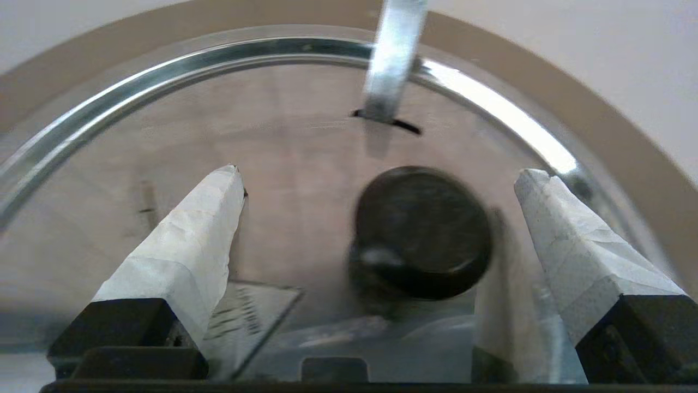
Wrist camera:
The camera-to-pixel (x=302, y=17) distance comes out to 17.9 cm.
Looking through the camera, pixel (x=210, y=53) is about 16.1 cm away.
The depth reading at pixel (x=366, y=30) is 17.7 cm.
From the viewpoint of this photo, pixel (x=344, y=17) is 18.1 cm away.
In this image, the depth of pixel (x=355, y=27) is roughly 17.8 cm.
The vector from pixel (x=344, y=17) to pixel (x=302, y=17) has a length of 2.2 cm.
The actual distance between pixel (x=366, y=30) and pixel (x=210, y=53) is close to 7.6 cm.
